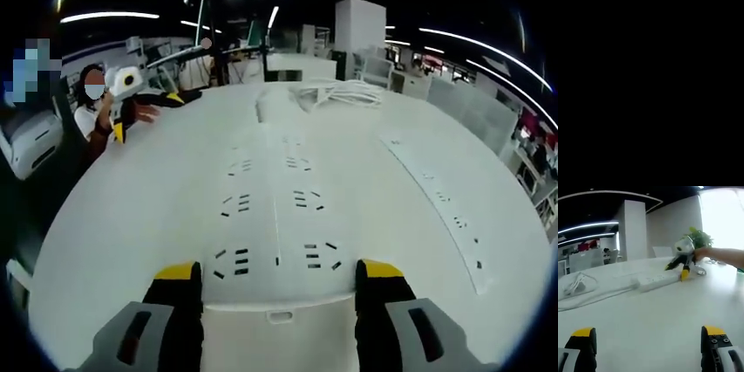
Going straight from the potted plant near (698, 238) to the long white power strip near (654, 281) covers 74.2 centimeters.
The range offset of the potted plant near (698, 238) beyond the spot at pixel (666, 334) is 63.9 centimeters.
The distance from the camera to the round white desk near (646, 311) is 18.3 centimeters.
The camera sees the long white power strip near (654, 281) at a depth of 30.3 centimeters.
The spot at pixel (672, 268) has a depth from the camera of 45.8 centimeters.
Comparing the spot at pixel (591, 311) with the spot at pixel (634, 212), the object at greater depth is the spot at pixel (634, 212).
